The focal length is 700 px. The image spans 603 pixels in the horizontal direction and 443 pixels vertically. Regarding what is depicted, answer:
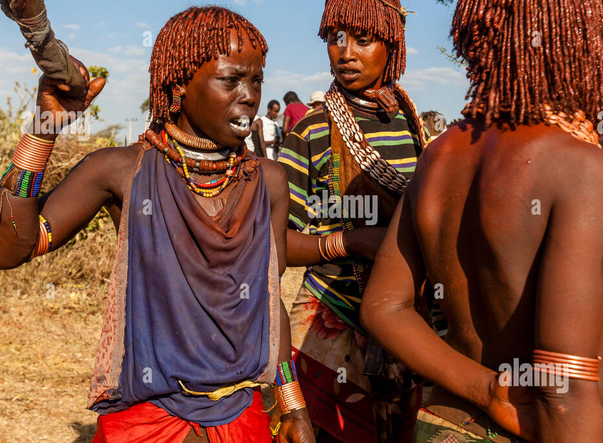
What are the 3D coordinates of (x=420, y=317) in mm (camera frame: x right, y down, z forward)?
(355, 287, 2064)

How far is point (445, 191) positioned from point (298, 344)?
2.01 meters

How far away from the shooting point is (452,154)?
194cm

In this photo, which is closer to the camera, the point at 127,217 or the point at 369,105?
the point at 127,217

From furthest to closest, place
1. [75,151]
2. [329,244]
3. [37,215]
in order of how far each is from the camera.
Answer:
[75,151] > [329,244] > [37,215]

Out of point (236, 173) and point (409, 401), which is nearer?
point (236, 173)

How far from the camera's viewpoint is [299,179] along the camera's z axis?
149 inches

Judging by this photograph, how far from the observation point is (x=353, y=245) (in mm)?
3271

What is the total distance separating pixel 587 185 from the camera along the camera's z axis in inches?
64.7

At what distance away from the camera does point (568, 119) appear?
6.00ft

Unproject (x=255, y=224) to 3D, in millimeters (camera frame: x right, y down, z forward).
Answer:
(-177, 10, 2713)

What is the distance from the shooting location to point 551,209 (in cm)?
169

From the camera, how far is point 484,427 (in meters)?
1.90

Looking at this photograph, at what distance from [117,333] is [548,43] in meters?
1.73

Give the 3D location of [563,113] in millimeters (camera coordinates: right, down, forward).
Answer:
(699, -289, 1833)

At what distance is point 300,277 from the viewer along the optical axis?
37.8 ft

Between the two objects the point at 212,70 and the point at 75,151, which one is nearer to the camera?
the point at 212,70

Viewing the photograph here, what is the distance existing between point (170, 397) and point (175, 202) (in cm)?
70

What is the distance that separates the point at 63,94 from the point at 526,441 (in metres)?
1.75

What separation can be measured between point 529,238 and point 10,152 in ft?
27.1

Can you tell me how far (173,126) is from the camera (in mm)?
2711

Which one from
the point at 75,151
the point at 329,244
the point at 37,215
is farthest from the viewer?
the point at 75,151

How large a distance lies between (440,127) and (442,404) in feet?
19.0
